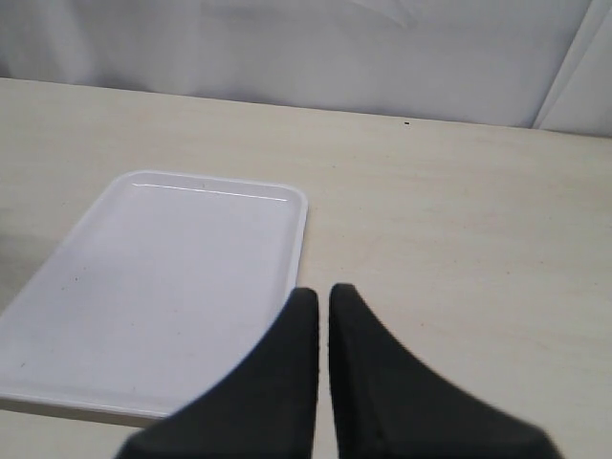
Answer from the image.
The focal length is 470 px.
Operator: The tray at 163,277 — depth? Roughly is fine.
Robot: 0.39 m or so.
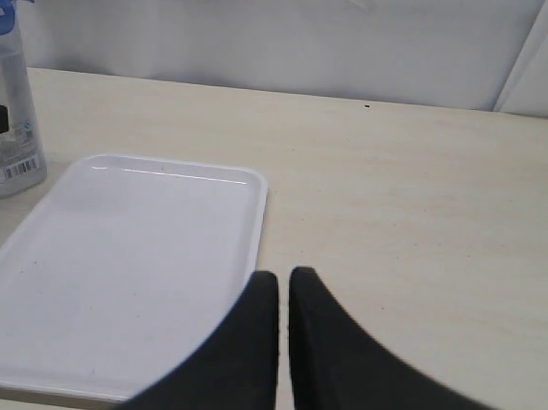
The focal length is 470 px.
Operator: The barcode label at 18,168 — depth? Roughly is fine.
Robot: 0.44 m or so.
